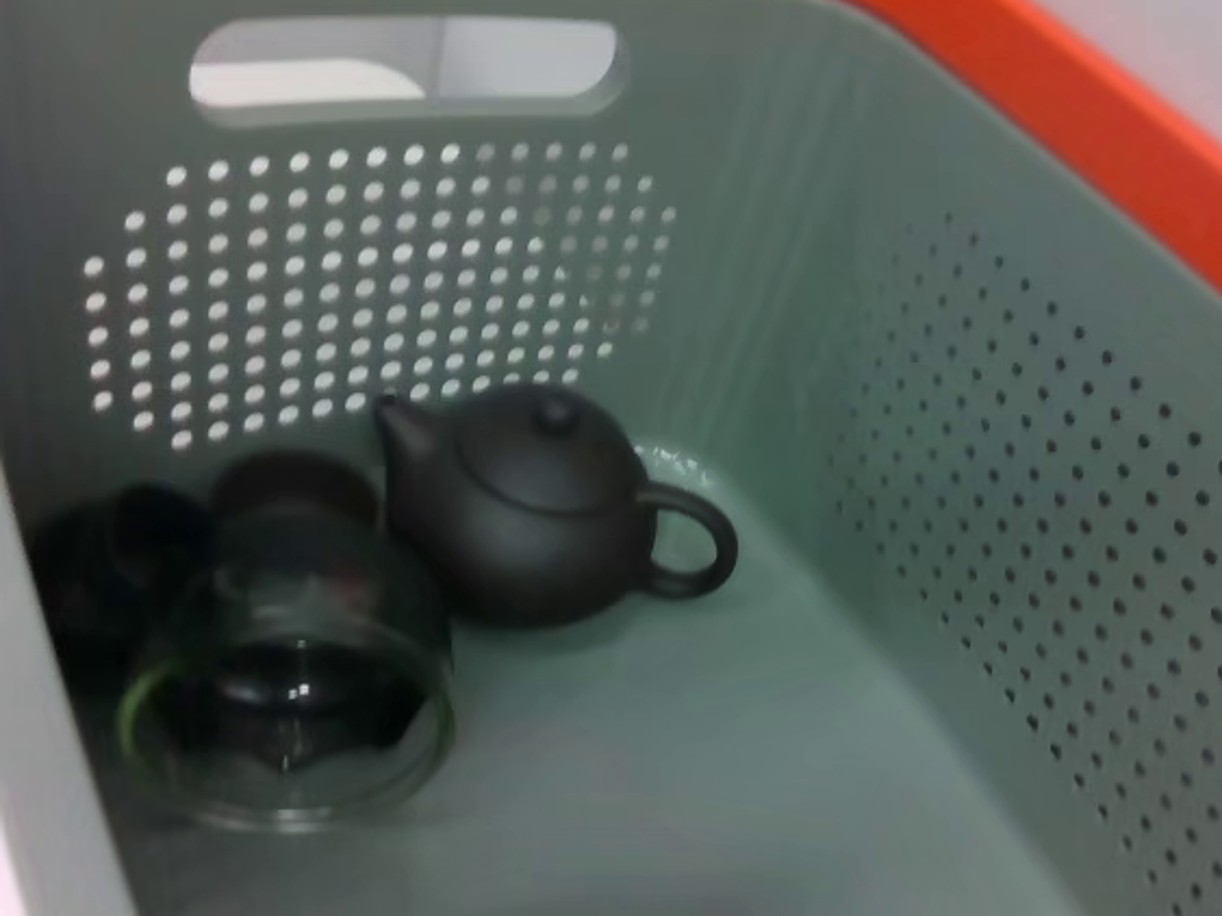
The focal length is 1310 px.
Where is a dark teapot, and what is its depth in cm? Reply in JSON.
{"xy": [524, 498], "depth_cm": 37.0}
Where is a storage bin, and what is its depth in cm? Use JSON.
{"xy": [1025, 710], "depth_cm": 37.8}
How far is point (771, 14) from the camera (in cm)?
35.9
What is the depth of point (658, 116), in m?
0.37
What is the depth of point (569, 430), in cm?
38.4
